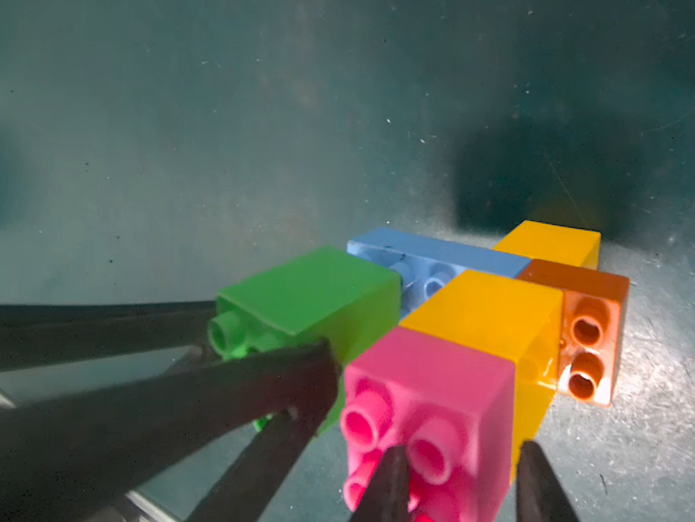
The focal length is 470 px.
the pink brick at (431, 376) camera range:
9.4 centimeters
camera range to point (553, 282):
12.6 centimeters
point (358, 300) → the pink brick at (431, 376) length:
4.5 centimeters
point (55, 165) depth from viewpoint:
36.4 centimeters
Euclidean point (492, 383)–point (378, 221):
14.1 centimeters
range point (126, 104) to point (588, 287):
28.4 centimeters
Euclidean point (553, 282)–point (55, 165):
35.3 centimeters
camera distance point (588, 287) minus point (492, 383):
3.1 centimeters
